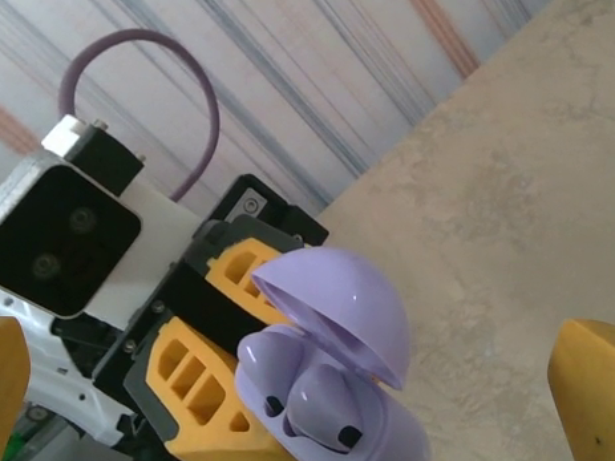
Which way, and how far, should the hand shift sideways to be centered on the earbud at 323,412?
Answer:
0.7 centimetres to the right, roughly.
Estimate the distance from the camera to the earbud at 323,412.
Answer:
It's roughly 9.5 centimetres from the lens.
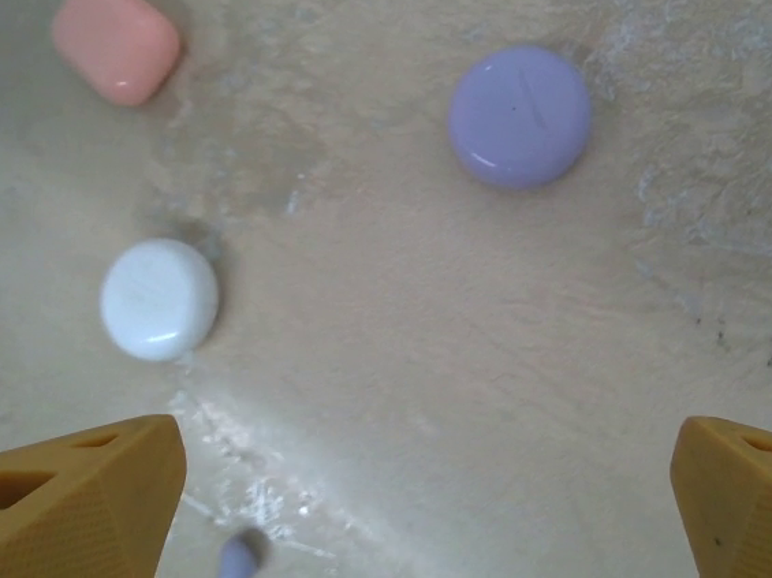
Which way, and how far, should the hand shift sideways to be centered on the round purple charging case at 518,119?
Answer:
3.0 centimetres to the right, roughly.
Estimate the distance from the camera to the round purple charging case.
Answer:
It's roughly 18.0 centimetres from the lens.
